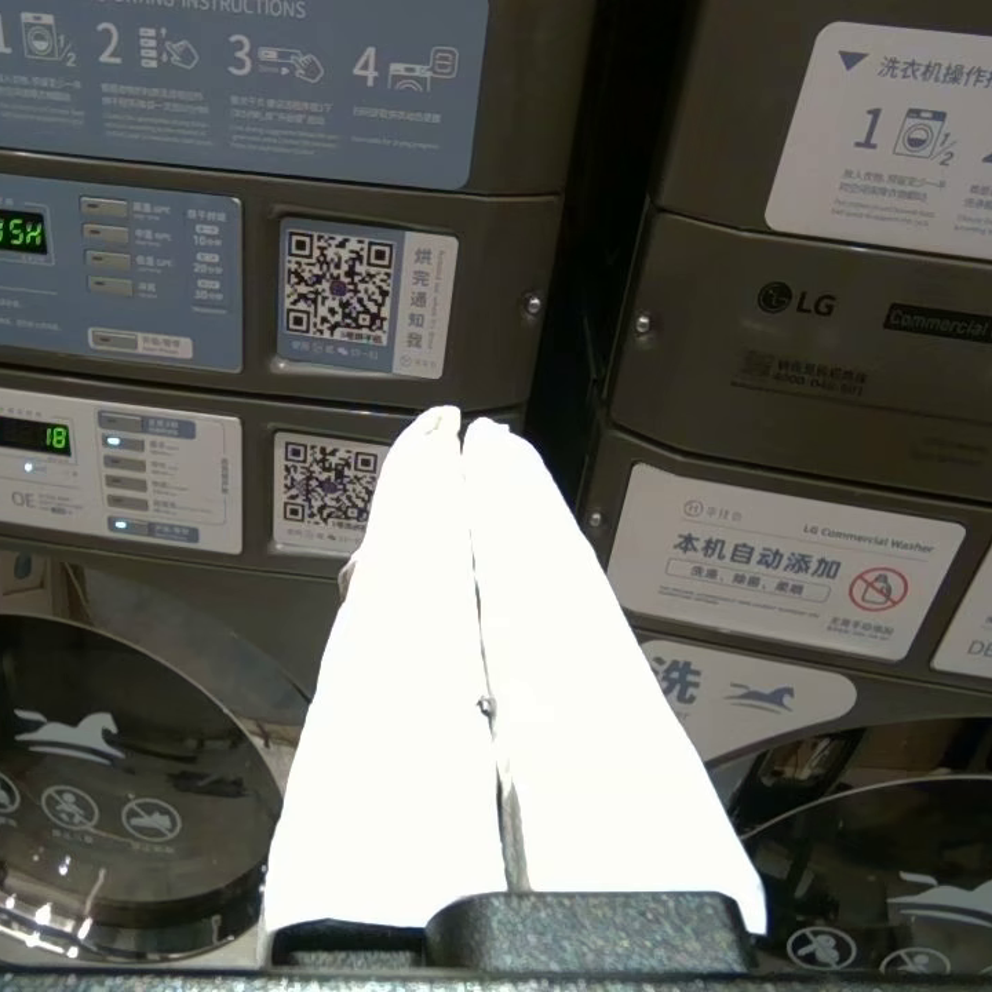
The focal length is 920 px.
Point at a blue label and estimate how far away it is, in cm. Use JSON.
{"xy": [295, 87], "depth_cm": 46.3}
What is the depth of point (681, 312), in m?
0.500
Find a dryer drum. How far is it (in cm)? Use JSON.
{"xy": [62, 783], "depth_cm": 80.1}
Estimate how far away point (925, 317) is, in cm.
46.5
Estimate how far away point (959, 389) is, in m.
0.480
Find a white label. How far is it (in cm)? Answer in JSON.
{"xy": [754, 562], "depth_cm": 56.2}
